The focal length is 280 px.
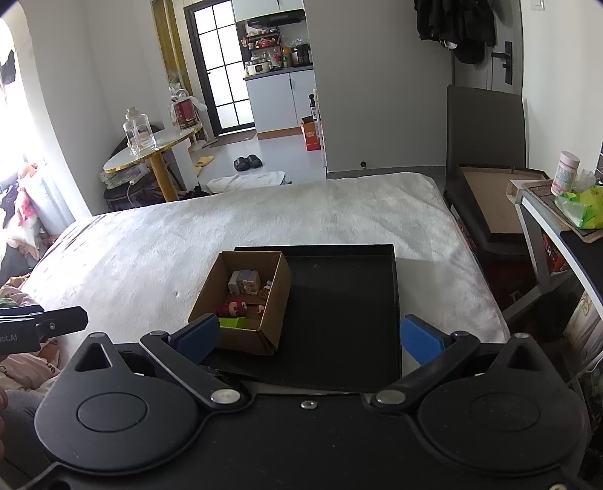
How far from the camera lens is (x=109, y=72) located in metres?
1.447

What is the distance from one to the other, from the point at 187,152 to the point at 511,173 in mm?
2322

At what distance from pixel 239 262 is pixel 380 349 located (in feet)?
1.209

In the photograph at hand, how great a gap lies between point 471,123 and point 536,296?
69.5cm

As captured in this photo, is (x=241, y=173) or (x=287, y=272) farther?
(x=241, y=173)

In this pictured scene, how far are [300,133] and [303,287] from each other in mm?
2792

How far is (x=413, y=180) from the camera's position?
3.139ft

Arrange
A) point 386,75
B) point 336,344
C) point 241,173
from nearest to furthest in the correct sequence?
point 336,344 → point 386,75 → point 241,173

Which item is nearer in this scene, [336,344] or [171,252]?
[336,344]

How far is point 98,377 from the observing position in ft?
0.167

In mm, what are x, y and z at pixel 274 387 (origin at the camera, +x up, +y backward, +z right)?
(-265, -476, -65)

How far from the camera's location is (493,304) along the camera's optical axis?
20.12 inches

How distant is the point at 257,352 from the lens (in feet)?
1.666

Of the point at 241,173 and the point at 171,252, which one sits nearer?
the point at 171,252

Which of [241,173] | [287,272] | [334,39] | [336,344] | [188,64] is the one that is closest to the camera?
[336,344]

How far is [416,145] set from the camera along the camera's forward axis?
186.6cm

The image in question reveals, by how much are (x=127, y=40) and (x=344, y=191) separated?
204.8cm

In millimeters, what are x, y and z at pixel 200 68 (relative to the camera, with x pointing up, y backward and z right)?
(2348, -2940, -1440)

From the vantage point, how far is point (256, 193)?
3.536 feet

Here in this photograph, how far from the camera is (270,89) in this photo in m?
2.749

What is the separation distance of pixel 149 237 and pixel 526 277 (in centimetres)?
136.7

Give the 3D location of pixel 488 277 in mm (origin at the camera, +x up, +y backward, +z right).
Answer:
(-94, -726, 544)

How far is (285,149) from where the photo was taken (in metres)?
2.746
